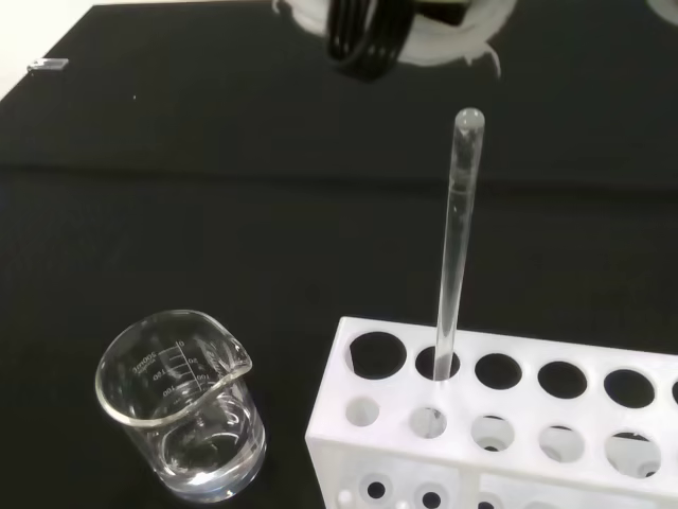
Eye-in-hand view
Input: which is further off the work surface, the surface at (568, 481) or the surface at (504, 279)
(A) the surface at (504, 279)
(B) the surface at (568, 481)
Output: B
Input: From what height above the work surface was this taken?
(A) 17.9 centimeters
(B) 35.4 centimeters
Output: B
